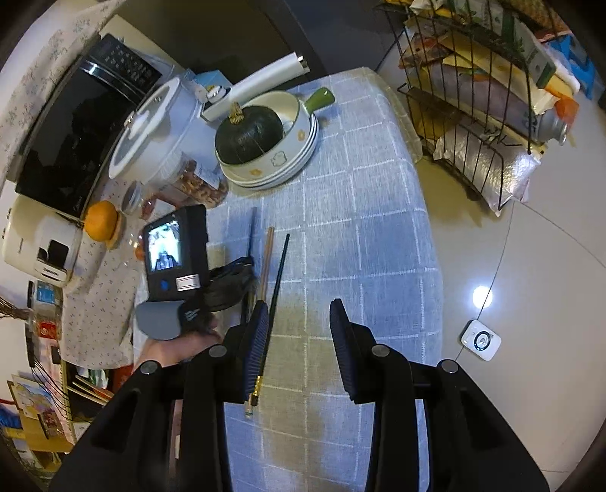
<question>I'd like the distance from the camera to pixel (154,310).</question>
<answer>~171 mm.</answer>
<question>Is pixel (257,186) less than 200 mm out from the lens? Reply YES or NO.</question>
<answer>NO.</answer>
<question>How far does the camera sit from pixel (309,308)?</question>
<answer>~282 mm.</answer>
<question>How far is pixel (154,310) away from pixel (313,430)?</question>
<answer>~237 mm.</answer>
<question>What's the straight distance from pixel (257,186) over to pixel (283,403)?</question>
<answer>~306 mm.</answer>
<question>Distance, pixel (484,319) to pixel (329,142)?</question>
<answer>~473 mm.</answer>
<question>Is pixel (329,142) more in the foreground than pixel (283,403)? Reply YES or NO.</question>
<answer>NO.</answer>
